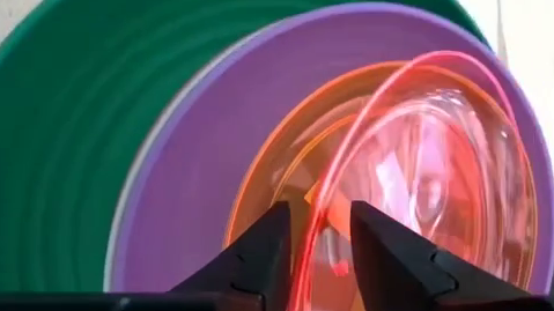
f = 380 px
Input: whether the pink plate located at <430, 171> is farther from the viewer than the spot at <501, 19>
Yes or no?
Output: No
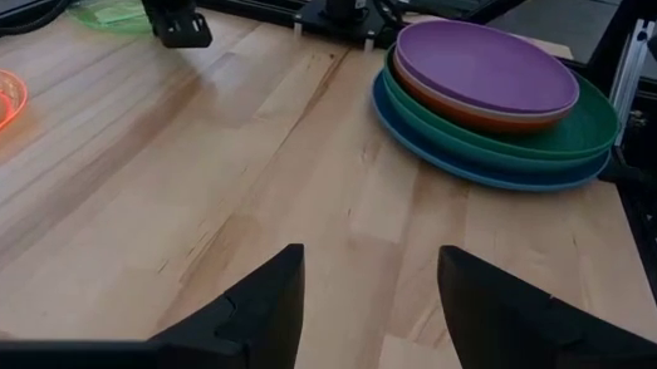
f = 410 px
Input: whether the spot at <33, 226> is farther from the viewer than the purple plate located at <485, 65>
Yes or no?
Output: No
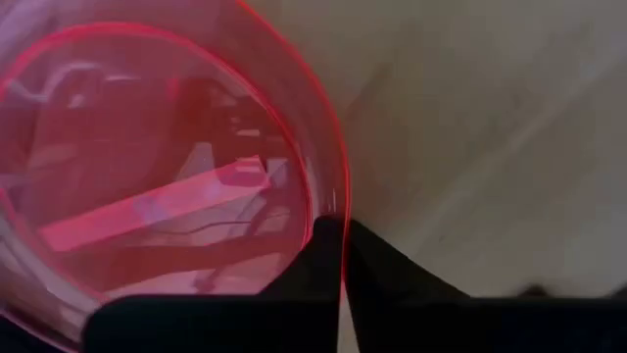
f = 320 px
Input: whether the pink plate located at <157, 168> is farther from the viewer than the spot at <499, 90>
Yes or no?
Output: Yes
